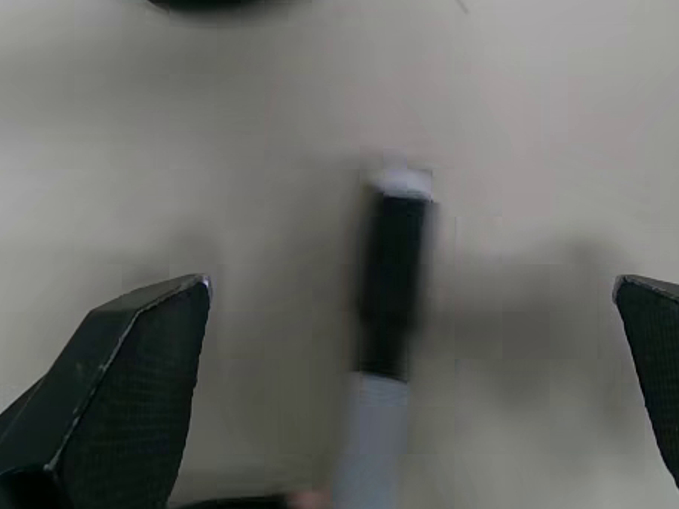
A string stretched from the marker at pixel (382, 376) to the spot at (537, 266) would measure four centimetres.
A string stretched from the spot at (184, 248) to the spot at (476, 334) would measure six centimetres.
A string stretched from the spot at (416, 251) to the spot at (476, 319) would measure two centimetres.
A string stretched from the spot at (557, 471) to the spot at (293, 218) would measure seven centimetres.
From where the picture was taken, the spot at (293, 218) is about twelve centimetres away.
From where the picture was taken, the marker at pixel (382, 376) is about eleven centimetres away.
